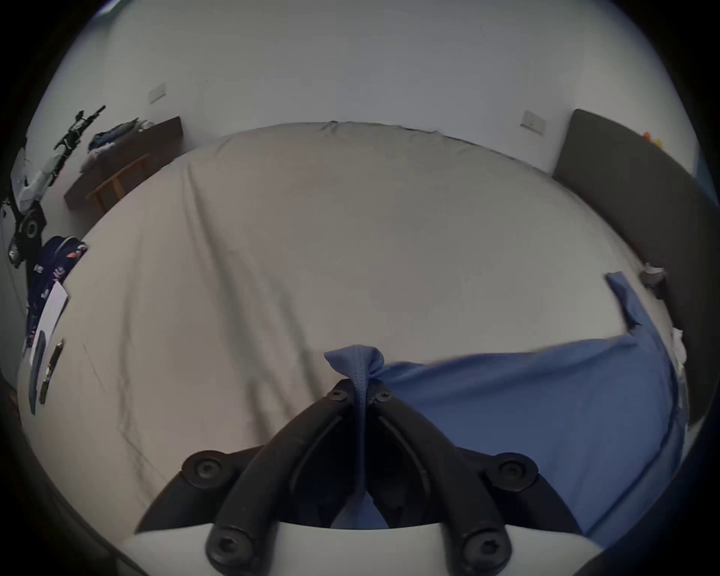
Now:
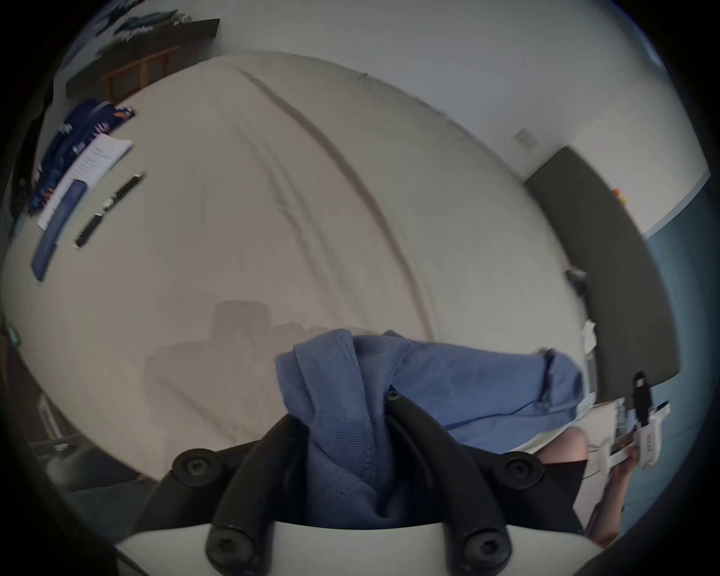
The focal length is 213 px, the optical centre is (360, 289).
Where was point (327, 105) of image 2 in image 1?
[241, 183]
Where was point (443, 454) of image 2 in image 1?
on the gripper
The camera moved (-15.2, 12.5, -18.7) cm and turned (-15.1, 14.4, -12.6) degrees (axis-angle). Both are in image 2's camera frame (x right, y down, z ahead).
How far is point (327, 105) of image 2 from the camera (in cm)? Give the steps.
Same point in image 1: (241, 183)
Lens distortion: too large to triangulate
Depth ≈ 38.7 cm
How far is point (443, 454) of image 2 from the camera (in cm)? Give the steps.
Same point in image 1: it moves with the camera, so can't triangulate
Depth ≈ 5.0 cm
